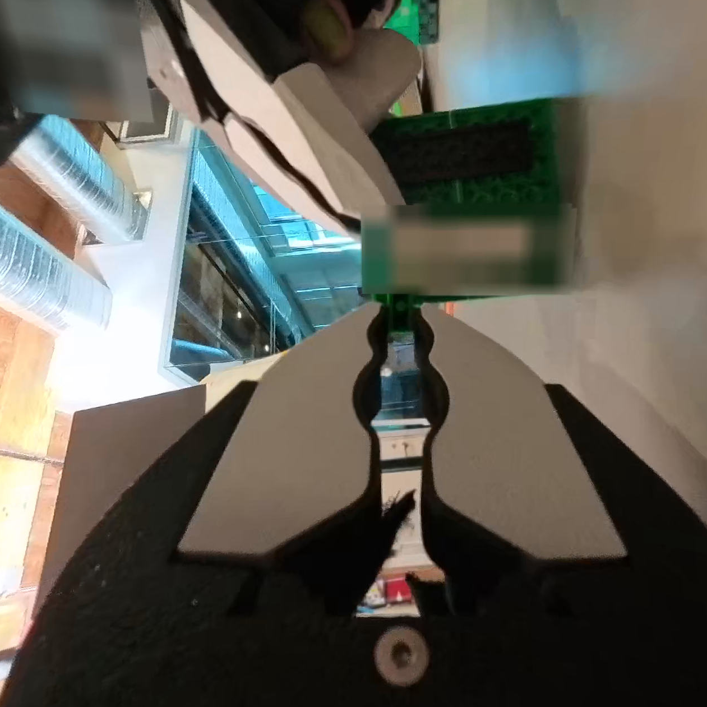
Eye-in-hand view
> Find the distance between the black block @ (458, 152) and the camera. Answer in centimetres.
Around 14.0 cm.
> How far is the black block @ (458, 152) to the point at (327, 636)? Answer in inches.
Just about 5.3 in.
